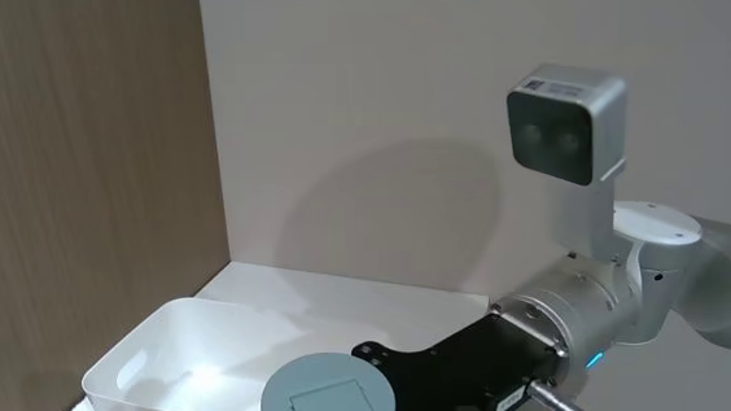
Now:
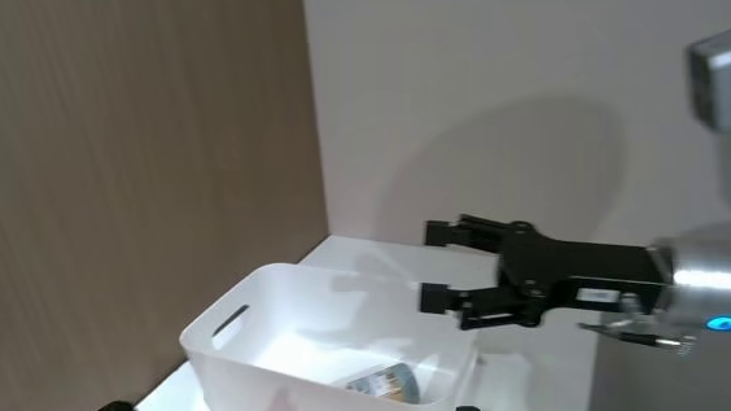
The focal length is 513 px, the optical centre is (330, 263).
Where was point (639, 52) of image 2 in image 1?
hidden
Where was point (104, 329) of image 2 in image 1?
out of view
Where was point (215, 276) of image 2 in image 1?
[113, 311]
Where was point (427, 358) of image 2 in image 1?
hidden
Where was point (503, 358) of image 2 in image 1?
hidden
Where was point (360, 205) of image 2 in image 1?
[263, 233]
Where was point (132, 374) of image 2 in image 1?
out of view
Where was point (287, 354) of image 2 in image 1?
[191, 390]
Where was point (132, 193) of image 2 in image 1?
[22, 229]
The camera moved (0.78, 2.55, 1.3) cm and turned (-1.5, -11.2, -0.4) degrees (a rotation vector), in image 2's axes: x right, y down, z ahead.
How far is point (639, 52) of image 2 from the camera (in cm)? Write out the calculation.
Match in image 1: hidden, so can't triangulate
Depth ≈ 62.1 cm
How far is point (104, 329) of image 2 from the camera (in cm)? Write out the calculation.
Match in image 1: out of view, so can't triangulate
Depth ≈ 56.5 cm
